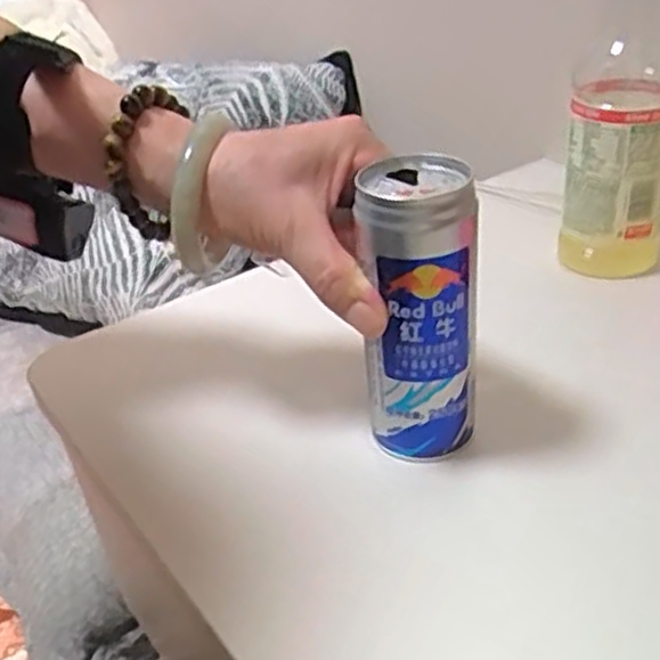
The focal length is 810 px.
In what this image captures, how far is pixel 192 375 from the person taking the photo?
1.538 feet

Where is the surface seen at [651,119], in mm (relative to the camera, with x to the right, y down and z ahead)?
(183, -120, 468)

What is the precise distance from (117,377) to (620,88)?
0.355 metres

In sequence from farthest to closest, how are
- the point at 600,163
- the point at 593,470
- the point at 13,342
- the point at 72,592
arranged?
the point at 13,342
the point at 72,592
the point at 600,163
the point at 593,470

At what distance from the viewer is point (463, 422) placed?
0.377 meters

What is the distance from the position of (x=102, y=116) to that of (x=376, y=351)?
0.160m

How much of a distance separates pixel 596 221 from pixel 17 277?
66.3 cm

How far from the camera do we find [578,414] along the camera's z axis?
1.308 ft

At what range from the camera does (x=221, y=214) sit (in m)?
0.368

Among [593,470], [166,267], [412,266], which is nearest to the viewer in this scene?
[412,266]

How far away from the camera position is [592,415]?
1.295 ft

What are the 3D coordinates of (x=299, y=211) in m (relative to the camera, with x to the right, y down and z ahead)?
(-0.013, -0.050, 0.354)

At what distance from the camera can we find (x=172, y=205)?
0.366 meters

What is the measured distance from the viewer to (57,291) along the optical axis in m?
0.888

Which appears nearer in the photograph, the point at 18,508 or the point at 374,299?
the point at 374,299

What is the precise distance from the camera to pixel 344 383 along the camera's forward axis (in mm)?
438

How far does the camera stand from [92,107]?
1.231ft

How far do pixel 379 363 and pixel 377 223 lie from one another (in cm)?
6.8

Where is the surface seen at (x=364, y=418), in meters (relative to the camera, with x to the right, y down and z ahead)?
(0.018, 0.046, 0.412)

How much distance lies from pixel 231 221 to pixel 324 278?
0.053m

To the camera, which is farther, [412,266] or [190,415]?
[190,415]

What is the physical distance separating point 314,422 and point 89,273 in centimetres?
49.2

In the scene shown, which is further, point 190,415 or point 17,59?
point 190,415
